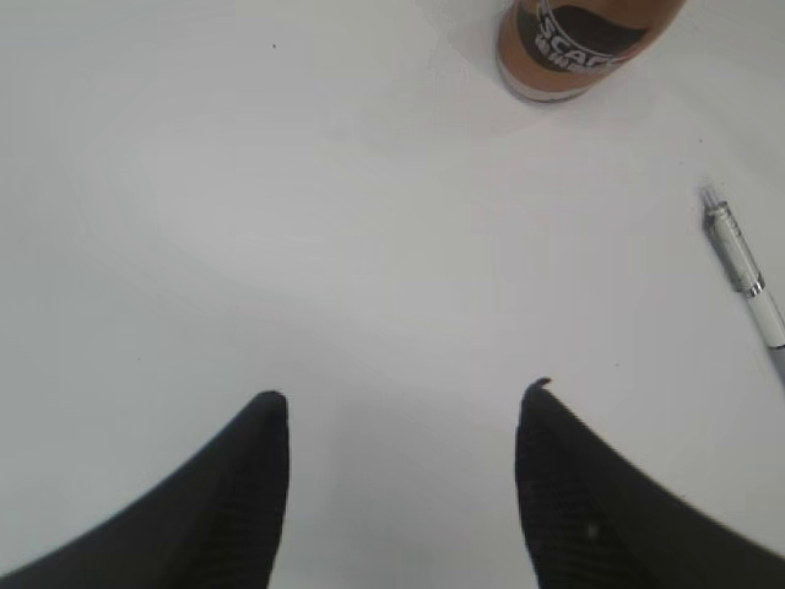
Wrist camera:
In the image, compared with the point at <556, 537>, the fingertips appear higher.
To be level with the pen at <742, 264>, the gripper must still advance 21 cm.
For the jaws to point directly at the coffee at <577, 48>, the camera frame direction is up.
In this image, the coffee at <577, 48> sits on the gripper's right.
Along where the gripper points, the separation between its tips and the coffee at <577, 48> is 17 cm.
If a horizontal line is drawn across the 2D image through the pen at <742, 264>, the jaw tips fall below it.
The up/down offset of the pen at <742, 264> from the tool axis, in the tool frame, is 4 cm down.
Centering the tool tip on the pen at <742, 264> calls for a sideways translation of 18 cm right.
